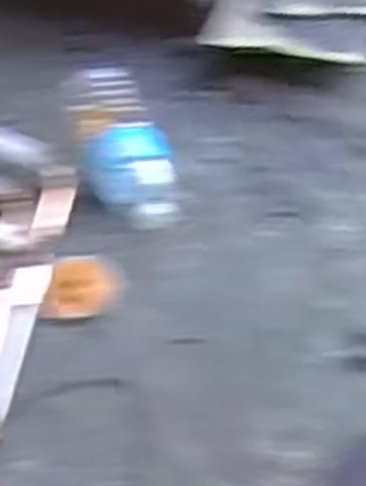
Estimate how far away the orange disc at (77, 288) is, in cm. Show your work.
Edges: (47, 288), (124, 288)
Real span ≈ 8.7 cm
Span in pixels = 124 - 47 = 77 px
Focal length ≈ 990 px
Distance from the camera = focal length * real span / span in pixels = 990 * 8.7 / 77 = 111.9 cm
